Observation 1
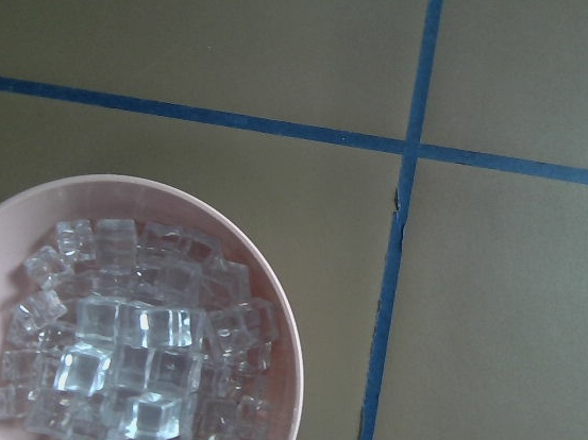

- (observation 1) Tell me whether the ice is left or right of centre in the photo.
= left
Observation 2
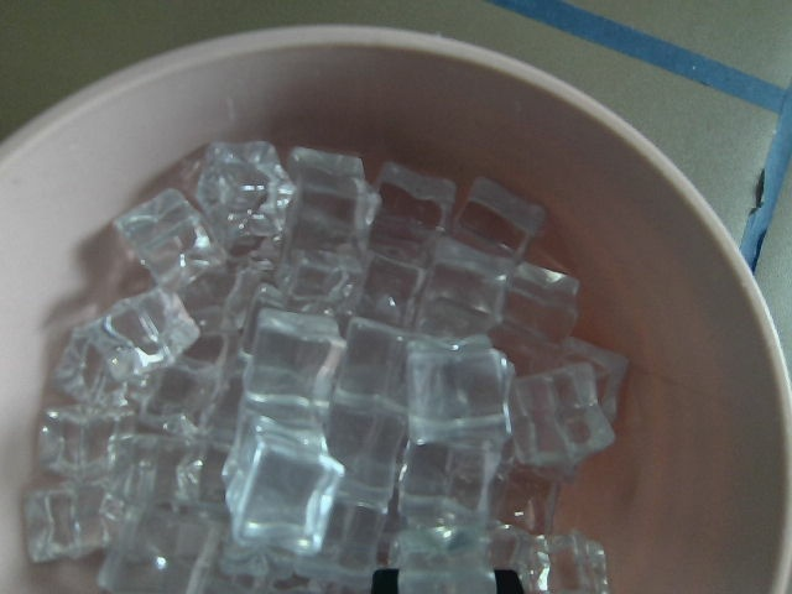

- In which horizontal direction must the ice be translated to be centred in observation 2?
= right
